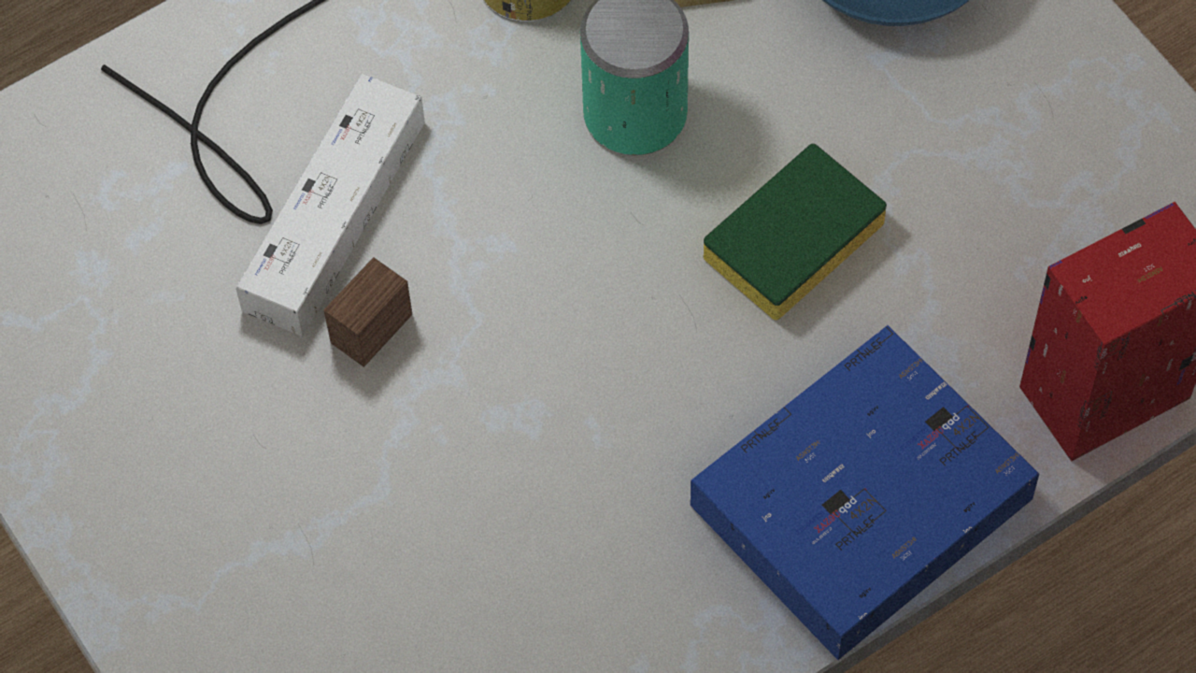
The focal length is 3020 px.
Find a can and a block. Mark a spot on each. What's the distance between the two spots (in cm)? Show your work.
Can: pixel (634, 74), depth ≈ 203.9 cm
Block: pixel (368, 311), depth ≈ 202.5 cm
Gap in the image plane ≈ 24.0 cm
Depth gap = 203.9 - 202.5 = 1.4 cm
Distance = sqrt(gap in the image plane^2 + depth gap^2) = sqrt(24.0^2 + 1.4^2) = 24.0 cm
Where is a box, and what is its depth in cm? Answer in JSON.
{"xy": [1116, 333], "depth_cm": 187.1}
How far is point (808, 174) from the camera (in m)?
2.093
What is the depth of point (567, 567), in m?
1.989
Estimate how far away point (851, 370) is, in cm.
200.6
